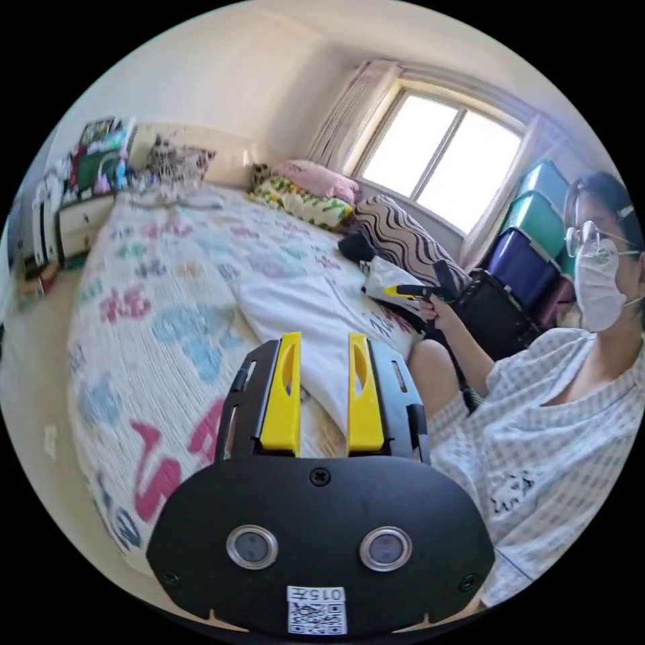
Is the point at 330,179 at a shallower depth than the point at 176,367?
No

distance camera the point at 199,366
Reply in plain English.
The estimated depth of the point at 199,366 from the camera is 26.5 centimeters.

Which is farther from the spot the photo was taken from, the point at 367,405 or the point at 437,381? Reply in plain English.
Measured from the camera, the farther of the point at 367,405 and the point at 437,381 is the point at 437,381.

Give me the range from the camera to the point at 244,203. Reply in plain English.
In camera coordinates, the point at 244,203 has a depth of 122.4 centimeters.

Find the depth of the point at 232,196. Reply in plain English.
By my estimate, the point at 232,196 is 129.0 centimeters from the camera.

